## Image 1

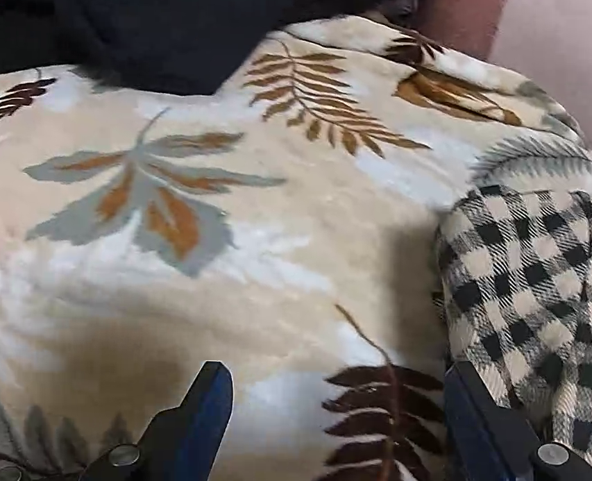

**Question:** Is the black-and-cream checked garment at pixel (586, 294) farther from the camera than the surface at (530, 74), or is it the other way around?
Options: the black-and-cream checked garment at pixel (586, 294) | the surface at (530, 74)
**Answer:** the surface at (530, 74)

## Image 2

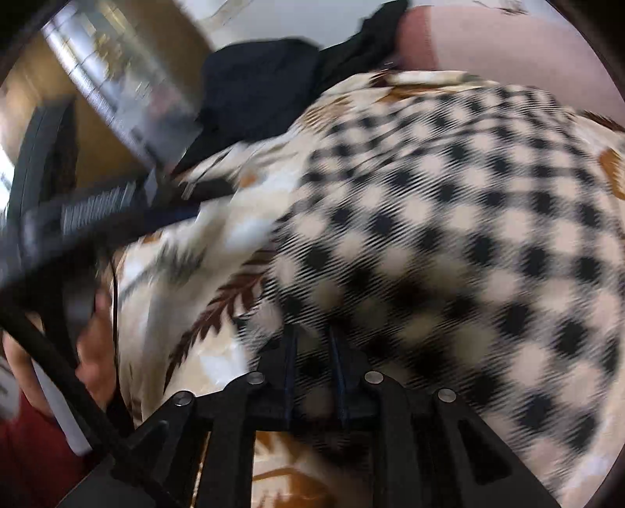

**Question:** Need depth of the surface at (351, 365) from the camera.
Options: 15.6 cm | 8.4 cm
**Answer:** 8.4 cm

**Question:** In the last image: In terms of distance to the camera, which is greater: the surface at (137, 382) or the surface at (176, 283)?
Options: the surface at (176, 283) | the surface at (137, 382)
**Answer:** the surface at (176, 283)

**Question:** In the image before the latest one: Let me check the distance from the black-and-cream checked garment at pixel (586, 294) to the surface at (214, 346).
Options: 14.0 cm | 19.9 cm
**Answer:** 19.9 cm

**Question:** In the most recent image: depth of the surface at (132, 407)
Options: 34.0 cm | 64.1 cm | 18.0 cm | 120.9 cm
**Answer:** 18.0 cm

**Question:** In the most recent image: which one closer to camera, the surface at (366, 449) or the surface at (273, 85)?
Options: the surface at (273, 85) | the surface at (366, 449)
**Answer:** the surface at (366, 449)

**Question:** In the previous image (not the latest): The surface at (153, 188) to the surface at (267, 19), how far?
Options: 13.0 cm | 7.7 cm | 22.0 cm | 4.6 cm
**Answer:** 22.0 cm

